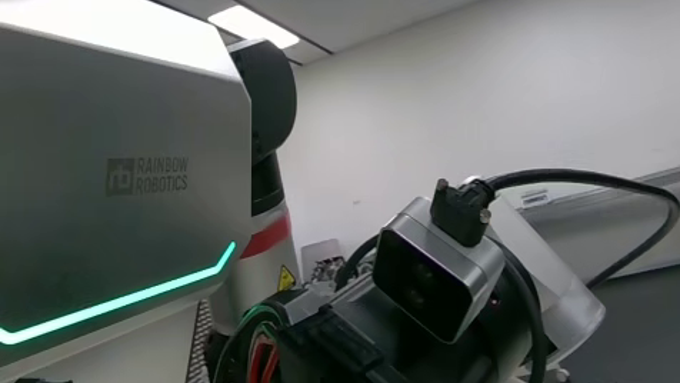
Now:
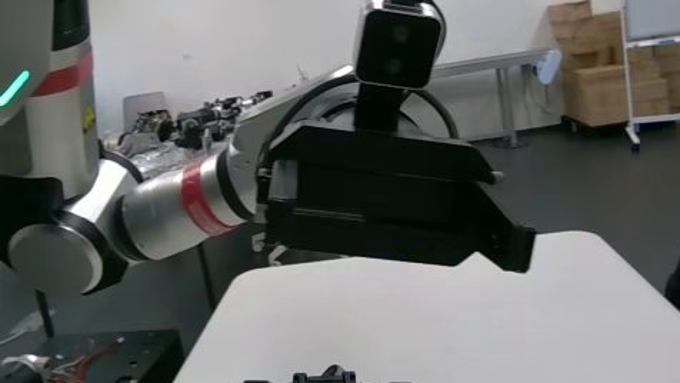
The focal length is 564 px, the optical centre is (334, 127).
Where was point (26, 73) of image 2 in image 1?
[233, 244]
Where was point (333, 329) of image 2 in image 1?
out of view
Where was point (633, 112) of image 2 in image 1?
out of view
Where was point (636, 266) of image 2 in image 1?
out of view
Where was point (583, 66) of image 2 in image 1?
out of view
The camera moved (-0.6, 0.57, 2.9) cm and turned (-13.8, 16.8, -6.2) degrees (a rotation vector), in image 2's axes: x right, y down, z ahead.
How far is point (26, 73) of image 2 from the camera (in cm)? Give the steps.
Same point in image 1: (233, 244)
Lens distortion: small
Without the rotation = (233, 244) rotated by (13.8, -16.8, 6.2) degrees = (45, 89)
Disparity in x = 45 - 26 = 19 px
Pixels from centre = 45 - 334 = -289 px
Depth = (focal length × move right - pixels from centre × move ahead) / disparity = (564 × (-0.6) - (-289) × 2.9) / 19 = (-338.4 - (-838.1)) / 19 = 499.7 / 19 = 26.3 cm
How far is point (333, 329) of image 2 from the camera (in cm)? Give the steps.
Same point in image 1: out of view, so can't triangulate
Estimated depth ≈ 88.9 cm
